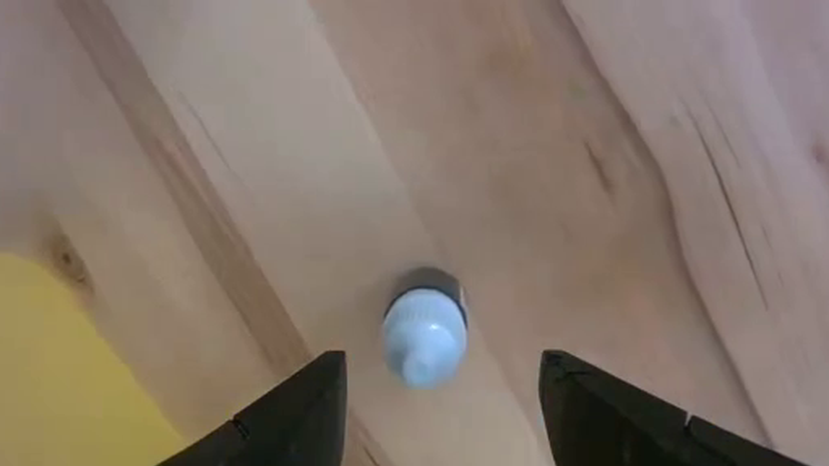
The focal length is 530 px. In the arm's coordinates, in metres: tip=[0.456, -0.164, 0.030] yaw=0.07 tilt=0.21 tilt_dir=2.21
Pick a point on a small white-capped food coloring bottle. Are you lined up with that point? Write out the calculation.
Small white-capped food coloring bottle: pixel (424, 330)
Going straight down, the gripper lands at: (459, 337)
Gap right in the image ≈ -0.006 m
Gap up in the image ≈ 0.013 m
Image right, in the arm's axes = (cos(yaw), sin(yaw)) = (cos(0.07), sin(0.07)) = (0.998, 0.070)
Image up, in the arm's axes = (-sin(yaw), cos(yaw)) = (-0.070, 0.998)
Move = gap right × image right + gap up × image up = -0.006 × (0.998, 0.070) + 0.013 × (-0.070, 0.998) = (-0.007, 0.013) m
Goal = tip + move = (0.456, -0.164) + (-0.007, 0.013) = (0.449, -0.151) m
Length of the move = √((-0.007)² + 0.013²) = 0.015 m
Lined up (within 0.02 m)? 0.015 < 0.02, so yes
